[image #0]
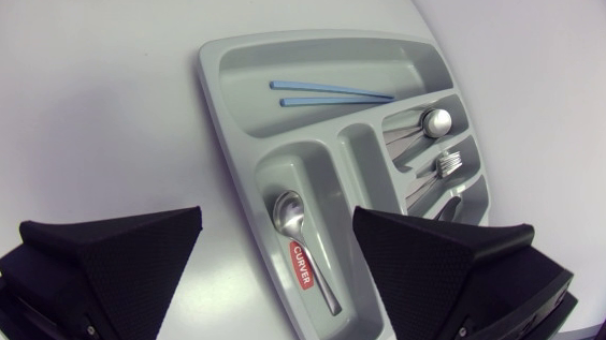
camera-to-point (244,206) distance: 15.1 cm
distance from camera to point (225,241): 16.5 cm
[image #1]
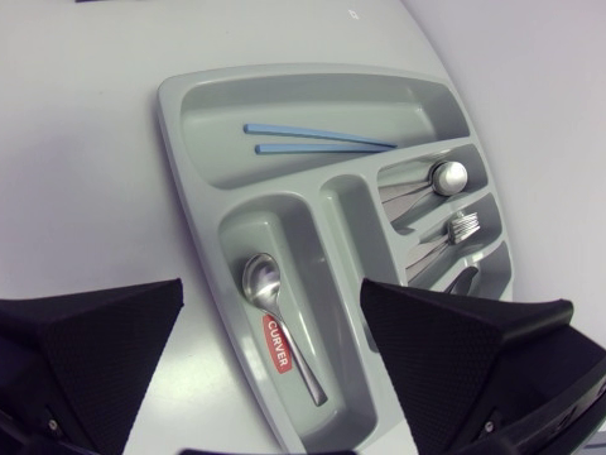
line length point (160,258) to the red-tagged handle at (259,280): 6.2 cm
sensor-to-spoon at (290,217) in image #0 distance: 18.0 cm
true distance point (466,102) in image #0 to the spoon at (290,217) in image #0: 54.9 cm
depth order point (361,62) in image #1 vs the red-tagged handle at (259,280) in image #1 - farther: Point (361,62) in image #1
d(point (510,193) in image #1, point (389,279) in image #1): 46.4 cm
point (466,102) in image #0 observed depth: 48.7 cm
